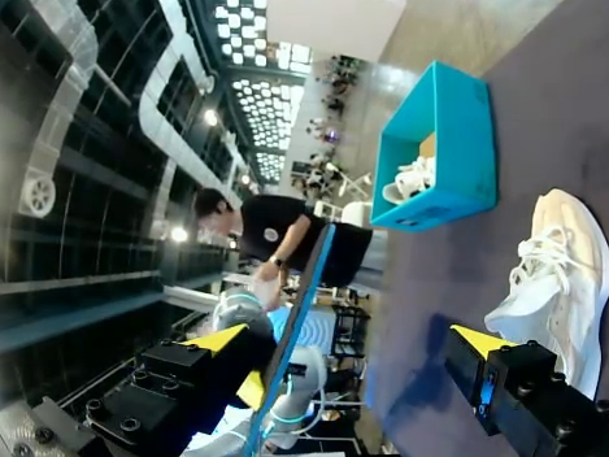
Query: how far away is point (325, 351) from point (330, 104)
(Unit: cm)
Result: Around 629.3 centimeters
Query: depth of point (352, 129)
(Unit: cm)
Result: Around 619.0 centimeters
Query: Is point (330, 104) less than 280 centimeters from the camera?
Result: No
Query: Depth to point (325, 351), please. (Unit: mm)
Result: Around 3234 millimeters
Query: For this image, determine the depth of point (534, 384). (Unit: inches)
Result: Around 1.9 inches
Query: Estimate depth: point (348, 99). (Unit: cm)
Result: Around 690.0 centimeters
